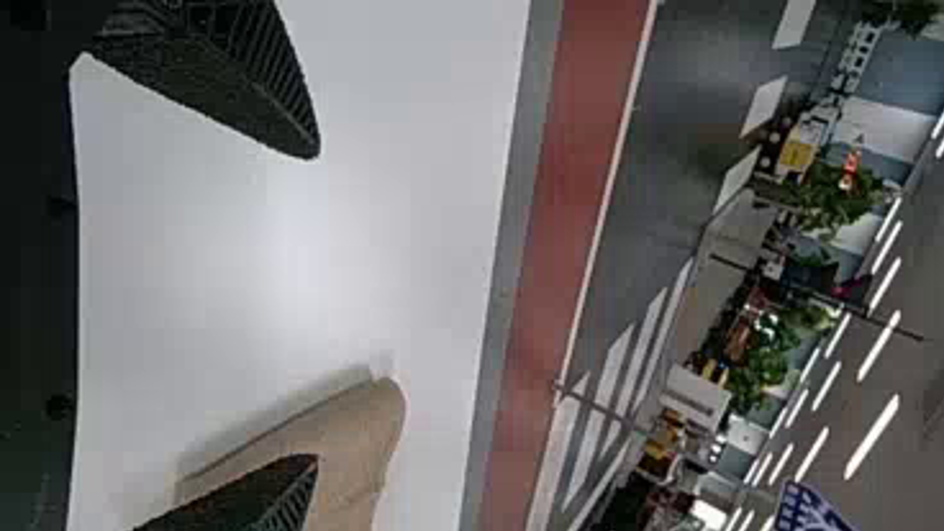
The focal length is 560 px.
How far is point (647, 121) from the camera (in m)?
3.34
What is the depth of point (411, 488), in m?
0.61
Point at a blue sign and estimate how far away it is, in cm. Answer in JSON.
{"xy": [814, 529], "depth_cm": 304.1}
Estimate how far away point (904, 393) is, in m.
6.13
